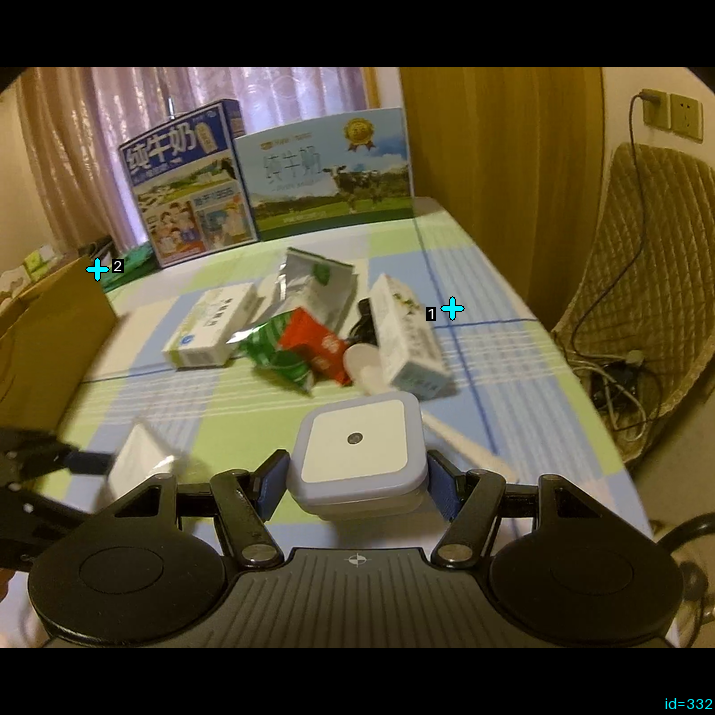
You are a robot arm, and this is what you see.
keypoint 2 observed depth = 45 inches
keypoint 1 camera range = 13 inches
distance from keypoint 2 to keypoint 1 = 63 inches
